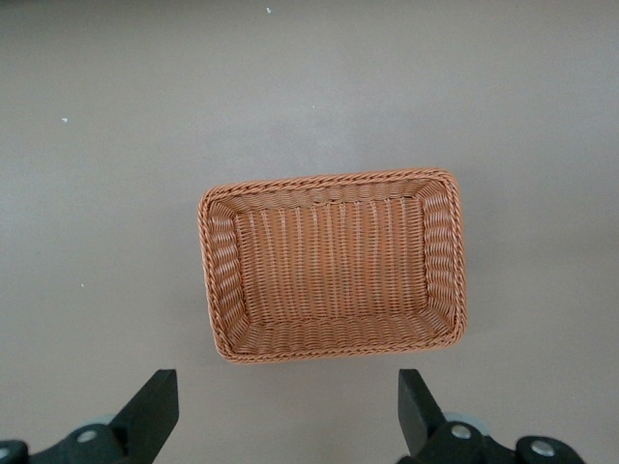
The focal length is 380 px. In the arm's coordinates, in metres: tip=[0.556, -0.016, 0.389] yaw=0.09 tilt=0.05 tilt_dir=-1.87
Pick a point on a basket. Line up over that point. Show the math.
Basket: pixel (325, 266)
Going straight down, the gripper lands at: (310, 243)
Gap right in the picture ≈ 0.021 m
Gap up in the picture ≈ -0.034 m
Picture right, in the arm's axes = (cos(yaw), sin(yaw)) = (cos(0.09), sin(0.09)) = (0.996, 0.090)
Picture up, in the arm's axes = (-sin(yaw), cos(yaw)) = (-0.090, 0.996)
Move = gap right × picture right + gap up × picture up = 0.021 × (0.996, 0.090) + (-0.034) × (-0.090, 0.996) = (0.024, -0.032) m
Target = tip + move = (0.556, -0.016) + (0.024, -0.032) = (0.580, -0.048) m
Distance to move = √(0.024² + (-0.032)²) = 0.040 m
Lined up before moving (within 0.02 m)? 0.040 ≥ 0.02, so no
